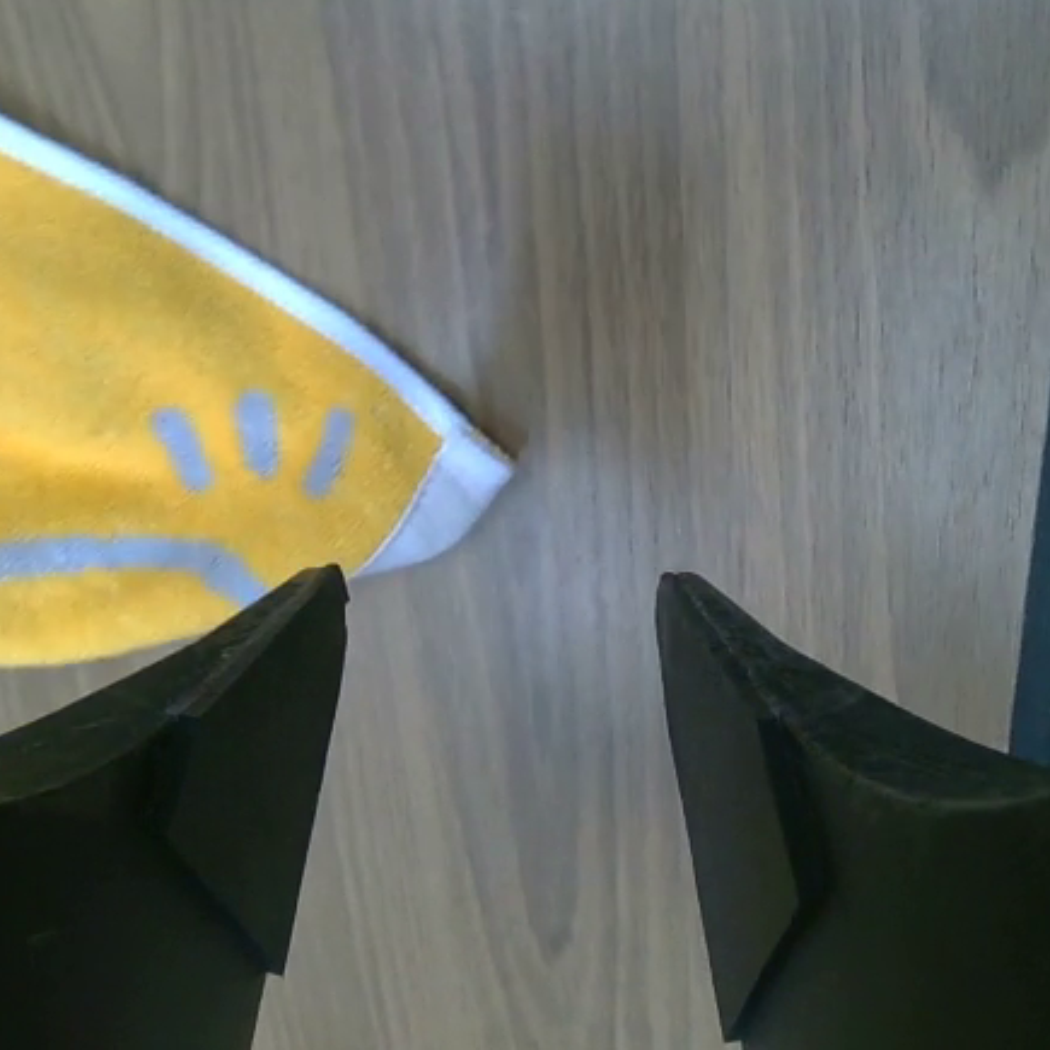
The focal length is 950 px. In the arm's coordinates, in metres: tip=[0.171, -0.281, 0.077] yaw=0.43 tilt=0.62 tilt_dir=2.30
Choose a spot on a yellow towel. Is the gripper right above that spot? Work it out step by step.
Yellow towel: pixel (59, 423)
Going straight down, the gripper lands at: (567, 473)
Gap right in the picture ≈ -0.114 m
Gap up in the picture ≈ 0.010 m
Picture right, in the arm's axes = (cos(yaw), sin(yaw)) = (cos(0.43), sin(0.43)) = (0.909, 0.417)
Picture up, in the arm's axes = (-sin(yaw), cos(yaw)) = (-0.417, 0.909)
Move = gap right * picture right + gap up * picture up = -0.114 * (0.909, 0.417) + 0.010 * (-0.417, 0.909) = (-0.108, -0.038) m
Target = tip + move = (0.171, -0.281) + (-0.108, -0.038) = (0.063, -0.319) m
Distance to move = sqrt((-0.108)^2 + (-0.038)^2) = 0.114 m
Lined up (within 0.02 m)? 0.114 >= 0.02, so no
